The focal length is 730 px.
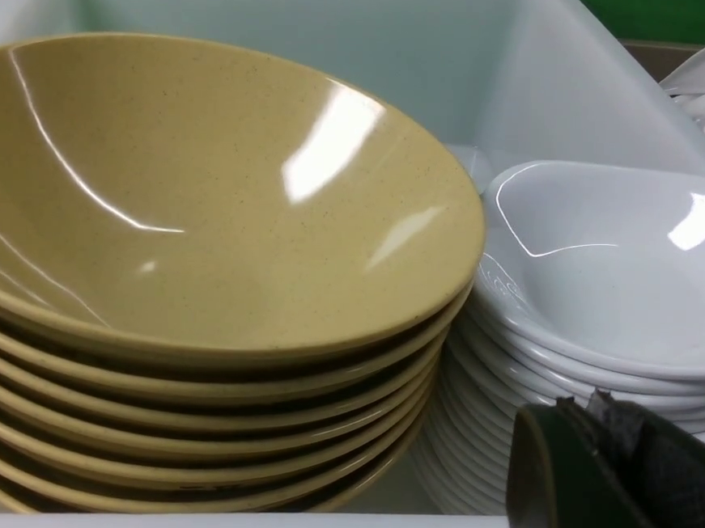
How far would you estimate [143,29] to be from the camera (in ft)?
1.929

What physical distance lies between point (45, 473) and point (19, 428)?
0.64 inches

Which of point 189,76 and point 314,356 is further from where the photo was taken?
point 189,76

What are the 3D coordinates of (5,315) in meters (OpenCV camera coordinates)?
(-0.102, 0.015, 0.209)

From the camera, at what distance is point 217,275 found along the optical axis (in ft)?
1.141

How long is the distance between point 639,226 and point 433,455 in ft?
0.447

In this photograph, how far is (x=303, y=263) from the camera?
1.133ft

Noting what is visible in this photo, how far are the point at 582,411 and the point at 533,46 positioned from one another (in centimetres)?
52.7

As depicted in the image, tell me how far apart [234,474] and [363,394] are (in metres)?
0.048

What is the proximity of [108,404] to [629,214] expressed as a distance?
0.240m

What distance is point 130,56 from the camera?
0.346 metres

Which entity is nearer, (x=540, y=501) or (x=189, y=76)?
(x=540, y=501)

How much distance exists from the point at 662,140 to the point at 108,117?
29.3 centimetres

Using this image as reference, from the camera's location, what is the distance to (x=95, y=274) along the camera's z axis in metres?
0.330

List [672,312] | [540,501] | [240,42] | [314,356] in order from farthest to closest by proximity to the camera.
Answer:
[240,42] > [672,312] > [314,356] > [540,501]

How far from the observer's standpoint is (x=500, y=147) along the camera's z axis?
2.065 ft

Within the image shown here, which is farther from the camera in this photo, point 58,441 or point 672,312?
point 672,312

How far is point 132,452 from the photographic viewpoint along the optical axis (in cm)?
21.8

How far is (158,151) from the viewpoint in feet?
1.167

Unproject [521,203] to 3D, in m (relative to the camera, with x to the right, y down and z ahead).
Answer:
(0.072, -0.026, 0.321)

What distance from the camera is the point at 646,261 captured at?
32.8 centimetres

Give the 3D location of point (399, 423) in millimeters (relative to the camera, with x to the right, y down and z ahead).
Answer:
(17, 58, 268)

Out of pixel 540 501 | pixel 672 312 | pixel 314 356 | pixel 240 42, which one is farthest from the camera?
pixel 240 42
